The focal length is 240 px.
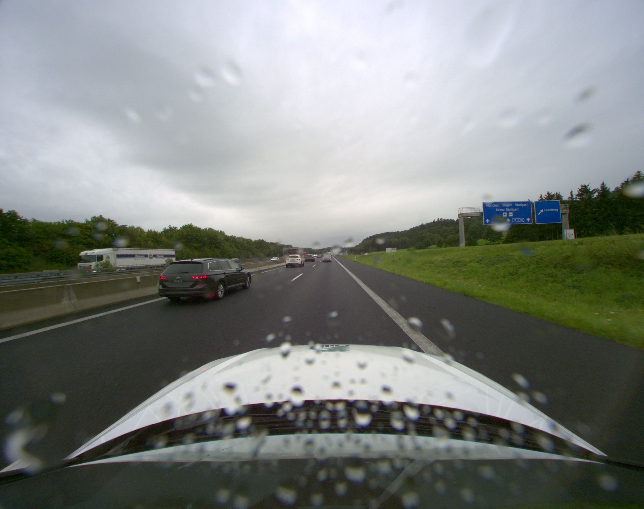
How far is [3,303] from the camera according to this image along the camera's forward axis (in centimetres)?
539

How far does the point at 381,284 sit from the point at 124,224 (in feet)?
239

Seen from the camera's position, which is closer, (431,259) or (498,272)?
(498,272)

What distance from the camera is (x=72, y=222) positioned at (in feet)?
166

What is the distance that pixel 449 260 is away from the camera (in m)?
20.2

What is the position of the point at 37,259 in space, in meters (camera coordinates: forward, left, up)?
(43.21, 51.89, -1.18)

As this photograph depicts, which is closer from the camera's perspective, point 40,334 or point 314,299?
point 40,334

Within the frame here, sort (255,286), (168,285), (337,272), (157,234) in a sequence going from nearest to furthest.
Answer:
(168,285)
(255,286)
(337,272)
(157,234)

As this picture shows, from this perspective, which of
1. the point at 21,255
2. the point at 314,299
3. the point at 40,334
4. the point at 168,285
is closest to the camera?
the point at 40,334

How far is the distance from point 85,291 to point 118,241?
6945 cm

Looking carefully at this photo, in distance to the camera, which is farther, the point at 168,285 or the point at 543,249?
the point at 543,249

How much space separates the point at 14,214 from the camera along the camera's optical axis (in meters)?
42.9

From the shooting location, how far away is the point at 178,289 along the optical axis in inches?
269

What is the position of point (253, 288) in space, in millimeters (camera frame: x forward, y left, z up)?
(11233, 3428, -1612)

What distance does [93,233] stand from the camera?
53323mm

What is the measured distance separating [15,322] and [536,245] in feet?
81.3

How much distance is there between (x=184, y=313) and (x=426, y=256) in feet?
88.7

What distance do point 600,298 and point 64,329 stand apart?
541 inches

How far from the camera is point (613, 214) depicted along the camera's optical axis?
2303 inches

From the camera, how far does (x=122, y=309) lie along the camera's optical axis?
708cm

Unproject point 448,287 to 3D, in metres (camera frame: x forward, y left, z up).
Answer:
(10.29, -5.23, -1.46)

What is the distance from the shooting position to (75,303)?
684cm

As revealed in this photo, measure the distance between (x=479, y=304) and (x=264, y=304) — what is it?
6.37 meters
